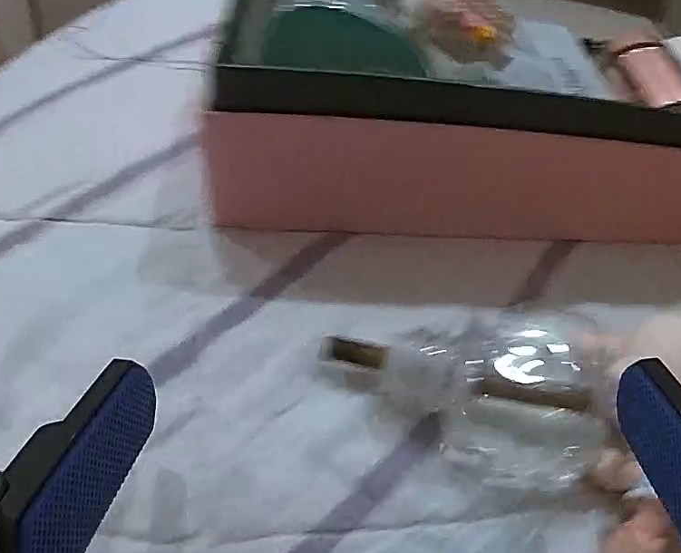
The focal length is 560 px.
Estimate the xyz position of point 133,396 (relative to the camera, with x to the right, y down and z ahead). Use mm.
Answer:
(-40, 24, 103)

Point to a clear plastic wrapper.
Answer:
[513,413]

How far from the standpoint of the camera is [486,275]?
0.572 feet

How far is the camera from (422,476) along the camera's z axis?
13.3 centimetres

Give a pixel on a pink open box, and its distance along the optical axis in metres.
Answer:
(522, 187), 0.165 metres

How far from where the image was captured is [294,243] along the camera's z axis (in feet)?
0.57

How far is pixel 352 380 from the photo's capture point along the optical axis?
0.483 ft

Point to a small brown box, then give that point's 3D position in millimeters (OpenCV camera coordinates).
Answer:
[355, 356], at (4, 22, 149)

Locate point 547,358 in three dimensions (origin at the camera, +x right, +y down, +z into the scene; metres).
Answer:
(0.052, 0.022, 0.135)

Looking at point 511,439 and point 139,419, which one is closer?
point 139,419

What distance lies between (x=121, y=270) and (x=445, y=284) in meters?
0.10

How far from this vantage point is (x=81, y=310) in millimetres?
149

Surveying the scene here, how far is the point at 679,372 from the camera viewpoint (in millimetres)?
123

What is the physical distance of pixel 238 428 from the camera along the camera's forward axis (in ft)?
0.45

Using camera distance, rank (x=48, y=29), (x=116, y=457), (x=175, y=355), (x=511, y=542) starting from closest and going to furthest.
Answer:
(x=116, y=457) < (x=511, y=542) < (x=175, y=355) < (x=48, y=29)

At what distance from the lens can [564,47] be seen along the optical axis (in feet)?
0.67

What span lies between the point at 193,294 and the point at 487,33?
0.12m

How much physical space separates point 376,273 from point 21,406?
11.1cm

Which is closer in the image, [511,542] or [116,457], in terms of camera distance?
[116,457]
